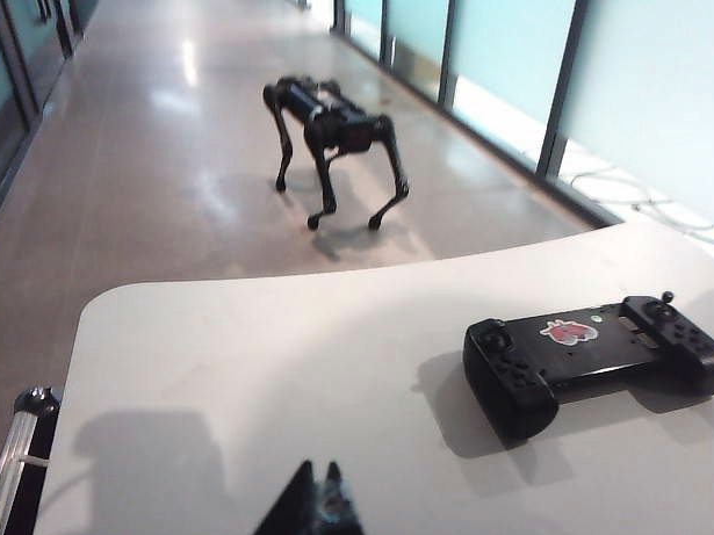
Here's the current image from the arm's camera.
Prompt: Give me the depth of the desk at [244, 362]. Report lengths in m.
Response: approximately 0.47 m

Prompt: Give me the depth of the point at [567, 454]. Report lengths in m.
Response: approximately 0.40 m

Prompt: Give me the depth of the point at [279, 214]. Report lengths in m.
Response: approximately 2.12 m

